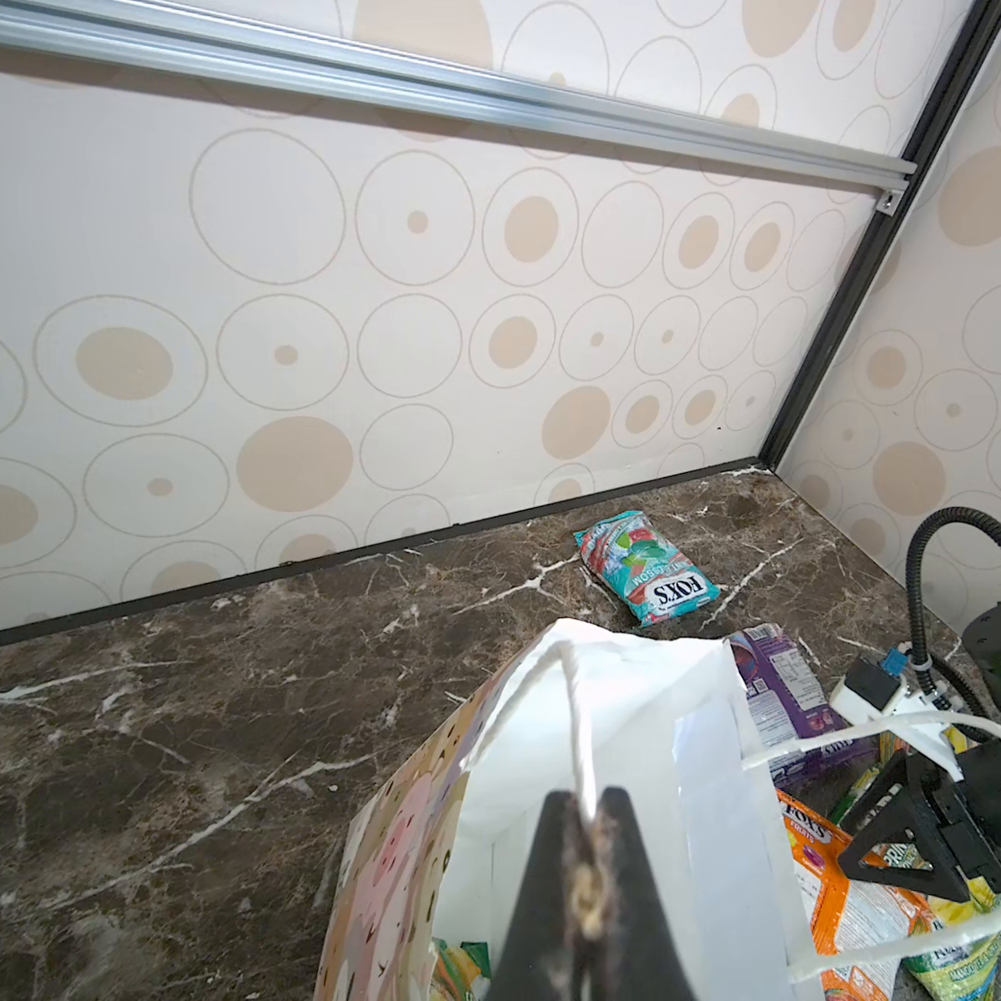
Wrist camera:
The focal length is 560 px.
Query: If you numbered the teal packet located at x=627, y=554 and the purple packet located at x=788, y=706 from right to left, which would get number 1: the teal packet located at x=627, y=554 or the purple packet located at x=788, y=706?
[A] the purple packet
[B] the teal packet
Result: [A] the purple packet
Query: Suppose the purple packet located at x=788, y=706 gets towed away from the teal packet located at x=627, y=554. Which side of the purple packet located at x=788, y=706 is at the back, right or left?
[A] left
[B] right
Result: [A] left
